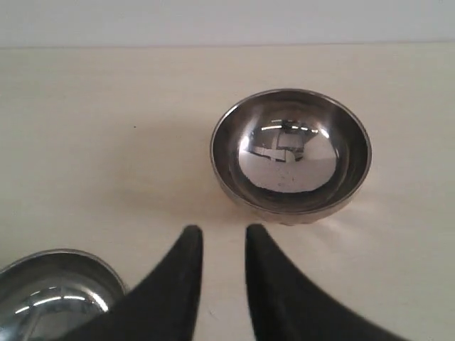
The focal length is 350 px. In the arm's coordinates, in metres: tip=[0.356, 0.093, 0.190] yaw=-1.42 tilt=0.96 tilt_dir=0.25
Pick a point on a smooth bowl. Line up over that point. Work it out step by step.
Smooth bowl: at (291, 149)
Spot straight below the gripper: (253, 333)
Error right in the picture: about 0.043 m
Error up in the picture: about 0.150 m
Picture right, in the arm's axes = (cos(yaw), sin(yaw)) = (cos(-1.42), sin(-1.42)) = (0.150, -0.989)
Picture up, in the arm's axes = (-sin(yaw), cos(yaw)) = (0.989, 0.150)
Move = error right * picture right + error up * picture up = 0.043 * (0.150, -0.989) + 0.150 * (0.989, 0.150) = (0.155, -0.020) m
New position = tip + move = (0.356, 0.093) + (0.155, -0.020) = (0.511, 0.073) m
Distance to move = sqrt(0.155^2 + (-0.020)^2) = 0.156 m
Already lined up (within 0.02 m)? 0.156 >= 0.02, so no
